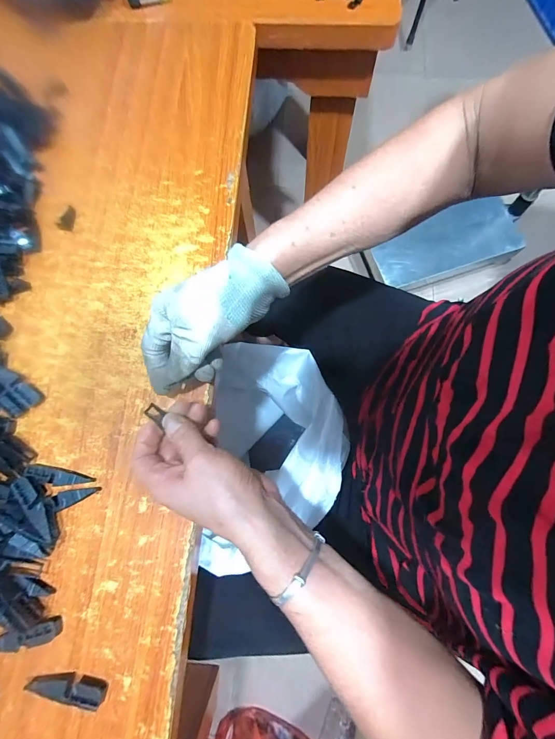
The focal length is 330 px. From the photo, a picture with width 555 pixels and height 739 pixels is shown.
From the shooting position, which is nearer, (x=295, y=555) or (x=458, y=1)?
(x=295, y=555)

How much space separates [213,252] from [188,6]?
399mm

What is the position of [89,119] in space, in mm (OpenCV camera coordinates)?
(-245, -327, 434)

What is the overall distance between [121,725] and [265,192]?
4.514ft

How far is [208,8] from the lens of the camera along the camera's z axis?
472 millimetres

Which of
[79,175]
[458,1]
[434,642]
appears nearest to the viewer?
[434,642]

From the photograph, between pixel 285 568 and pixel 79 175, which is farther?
pixel 79 175

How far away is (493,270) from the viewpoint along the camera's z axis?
0.997 m

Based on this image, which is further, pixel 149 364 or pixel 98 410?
pixel 98 410

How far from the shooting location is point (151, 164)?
41.6 centimetres

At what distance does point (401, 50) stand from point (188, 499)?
5.383ft

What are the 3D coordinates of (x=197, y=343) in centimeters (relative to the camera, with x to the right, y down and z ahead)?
(-6.5, -2.1, 26.7)

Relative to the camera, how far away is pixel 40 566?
0.311 m

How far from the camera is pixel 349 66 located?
1.678 feet

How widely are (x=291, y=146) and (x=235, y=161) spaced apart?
91.4 centimetres

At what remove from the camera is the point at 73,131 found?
16.95 inches

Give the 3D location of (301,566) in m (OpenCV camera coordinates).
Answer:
(0.016, 0.135, 0.227)

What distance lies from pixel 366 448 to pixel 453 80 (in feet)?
5.235

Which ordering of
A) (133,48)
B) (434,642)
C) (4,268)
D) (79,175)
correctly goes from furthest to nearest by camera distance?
(133,48) > (79,175) > (4,268) > (434,642)

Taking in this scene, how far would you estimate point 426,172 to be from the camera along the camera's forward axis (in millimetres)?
256

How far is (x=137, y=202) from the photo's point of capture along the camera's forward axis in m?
0.403

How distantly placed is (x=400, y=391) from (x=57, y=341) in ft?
1.251

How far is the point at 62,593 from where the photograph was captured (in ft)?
1.012
